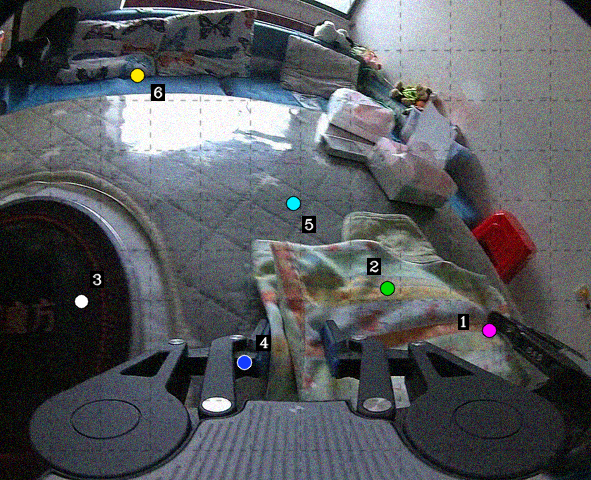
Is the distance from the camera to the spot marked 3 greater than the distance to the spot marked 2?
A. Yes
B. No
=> B.
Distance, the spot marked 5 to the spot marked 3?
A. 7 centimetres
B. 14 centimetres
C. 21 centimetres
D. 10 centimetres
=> C.
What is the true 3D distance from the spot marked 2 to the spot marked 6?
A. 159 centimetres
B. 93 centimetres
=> A.
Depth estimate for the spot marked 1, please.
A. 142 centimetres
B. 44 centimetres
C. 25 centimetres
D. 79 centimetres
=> C.
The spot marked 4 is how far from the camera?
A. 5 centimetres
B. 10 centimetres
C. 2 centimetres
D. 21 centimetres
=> B.
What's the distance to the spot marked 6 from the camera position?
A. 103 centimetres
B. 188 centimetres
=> A.
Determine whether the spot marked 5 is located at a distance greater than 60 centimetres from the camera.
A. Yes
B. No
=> B.
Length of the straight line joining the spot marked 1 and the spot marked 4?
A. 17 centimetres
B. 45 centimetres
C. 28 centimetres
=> C.
